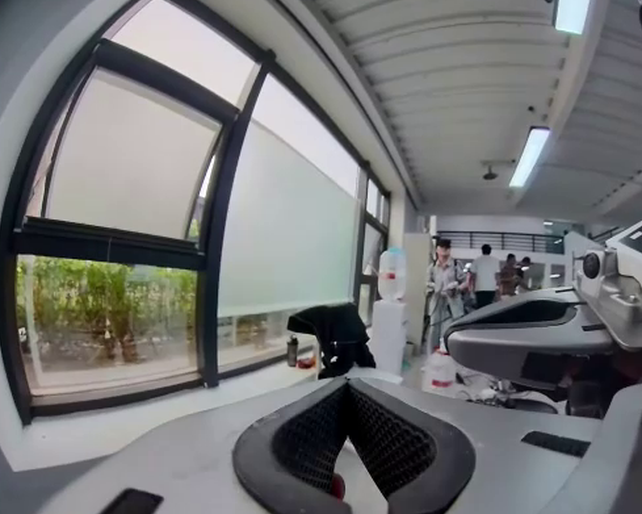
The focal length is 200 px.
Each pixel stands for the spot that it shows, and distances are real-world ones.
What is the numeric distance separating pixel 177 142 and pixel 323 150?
1217 mm

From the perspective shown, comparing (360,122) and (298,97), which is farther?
(360,122)

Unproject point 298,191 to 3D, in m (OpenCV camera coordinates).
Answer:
(-0.172, -0.498, 1.496)

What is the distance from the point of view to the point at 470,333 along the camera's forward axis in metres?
0.098

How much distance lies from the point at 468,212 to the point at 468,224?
1.024 meters

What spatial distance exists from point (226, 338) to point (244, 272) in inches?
15.68

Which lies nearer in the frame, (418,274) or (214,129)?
(214,129)

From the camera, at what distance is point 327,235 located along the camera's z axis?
1.821 m

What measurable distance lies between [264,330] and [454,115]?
8.522 ft

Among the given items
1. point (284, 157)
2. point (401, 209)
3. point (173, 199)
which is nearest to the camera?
point (173, 199)

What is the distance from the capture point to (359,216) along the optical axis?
7.387ft

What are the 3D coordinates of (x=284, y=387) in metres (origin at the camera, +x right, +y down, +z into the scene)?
(-0.215, 0.699, 0.946)

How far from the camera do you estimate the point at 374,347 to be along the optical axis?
1613 millimetres

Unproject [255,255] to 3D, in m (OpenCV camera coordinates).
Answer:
(-0.403, -0.012, 1.211)

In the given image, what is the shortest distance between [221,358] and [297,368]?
1.593 feet

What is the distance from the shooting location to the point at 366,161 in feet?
7.621

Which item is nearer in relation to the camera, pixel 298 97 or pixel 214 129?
pixel 214 129

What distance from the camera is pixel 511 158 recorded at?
1.749 metres

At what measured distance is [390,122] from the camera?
193.0cm

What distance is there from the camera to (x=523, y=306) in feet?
0.320

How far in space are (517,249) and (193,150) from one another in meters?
5.492

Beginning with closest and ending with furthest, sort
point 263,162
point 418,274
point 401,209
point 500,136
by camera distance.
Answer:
point 263,162 → point 500,136 → point 418,274 → point 401,209

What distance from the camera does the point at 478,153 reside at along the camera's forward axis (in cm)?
193.1
